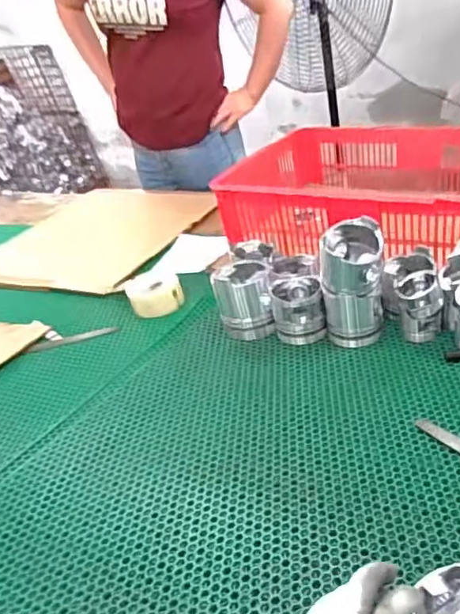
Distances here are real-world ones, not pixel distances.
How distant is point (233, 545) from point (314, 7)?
2.10 metres

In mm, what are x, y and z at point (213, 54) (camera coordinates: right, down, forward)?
(-16, -578, 1517)

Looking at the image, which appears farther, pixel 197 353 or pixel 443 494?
pixel 197 353

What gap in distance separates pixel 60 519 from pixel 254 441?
24.7 centimetres

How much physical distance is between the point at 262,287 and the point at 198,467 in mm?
342

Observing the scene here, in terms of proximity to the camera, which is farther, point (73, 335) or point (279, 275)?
point (73, 335)

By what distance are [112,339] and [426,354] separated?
0.55m

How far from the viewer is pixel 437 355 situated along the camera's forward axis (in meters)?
0.74

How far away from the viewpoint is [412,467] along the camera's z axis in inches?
21.97

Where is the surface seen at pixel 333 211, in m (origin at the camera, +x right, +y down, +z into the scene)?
(0.193, -0.161, 0.997)

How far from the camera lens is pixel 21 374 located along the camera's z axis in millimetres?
941

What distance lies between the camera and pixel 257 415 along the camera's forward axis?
2.346 feet

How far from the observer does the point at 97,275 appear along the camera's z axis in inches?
63.60

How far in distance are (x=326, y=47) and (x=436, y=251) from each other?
5.178ft

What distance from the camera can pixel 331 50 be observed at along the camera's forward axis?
224.5cm

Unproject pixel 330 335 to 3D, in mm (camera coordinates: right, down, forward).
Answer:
(163, 46, 844)

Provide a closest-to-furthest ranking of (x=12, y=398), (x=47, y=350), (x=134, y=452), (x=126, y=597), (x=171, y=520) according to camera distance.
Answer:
1. (x=126, y=597)
2. (x=171, y=520)
3. (x=134, y=452)
4. (x=12, y=398)
5. (x=47, y=350)

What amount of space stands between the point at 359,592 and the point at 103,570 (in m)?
0.30

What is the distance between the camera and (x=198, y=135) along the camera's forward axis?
1.57 m

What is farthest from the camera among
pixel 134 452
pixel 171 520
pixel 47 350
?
pixel 47 350

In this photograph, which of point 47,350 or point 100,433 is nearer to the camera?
point 100,433

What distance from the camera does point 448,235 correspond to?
0.88m

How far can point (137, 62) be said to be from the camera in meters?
1.50
